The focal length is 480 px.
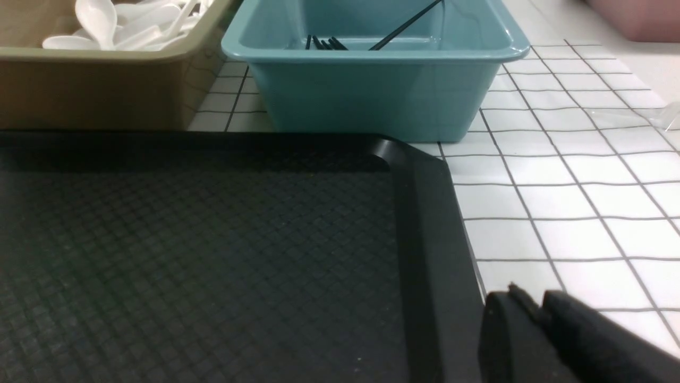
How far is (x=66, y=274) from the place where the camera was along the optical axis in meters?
0.31

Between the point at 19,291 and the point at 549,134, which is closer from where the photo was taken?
the point at 19,291

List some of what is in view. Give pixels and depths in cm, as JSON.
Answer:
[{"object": "blue bin", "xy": [372, 90], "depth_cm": 38.1}, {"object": "white gridded tabletop", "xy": [574, 197], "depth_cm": 37.0}, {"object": "black diamond-textured tray", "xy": [202, 255], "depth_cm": 31.9}]

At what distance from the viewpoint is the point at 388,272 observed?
0.31m

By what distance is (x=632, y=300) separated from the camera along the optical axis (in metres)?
0.29

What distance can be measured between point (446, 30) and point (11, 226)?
1.556 feet

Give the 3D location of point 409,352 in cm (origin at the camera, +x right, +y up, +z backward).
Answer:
(3.2, -8.2, -26.1)

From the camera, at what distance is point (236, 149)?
1.364 ft

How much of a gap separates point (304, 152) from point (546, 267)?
212 millimetres

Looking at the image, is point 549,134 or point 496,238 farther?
point 549,134

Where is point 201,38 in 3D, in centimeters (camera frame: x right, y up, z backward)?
(-11.8, 12.9, -38.5)

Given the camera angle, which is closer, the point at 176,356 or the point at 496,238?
the point at 176,356

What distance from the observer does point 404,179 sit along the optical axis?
372 mm

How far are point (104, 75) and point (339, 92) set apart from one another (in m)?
0.18

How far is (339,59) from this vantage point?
0.35m

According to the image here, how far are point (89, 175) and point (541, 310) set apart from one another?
1.249 ft

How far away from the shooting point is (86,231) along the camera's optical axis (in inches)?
13.36

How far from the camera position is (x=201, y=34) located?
0.39 meters
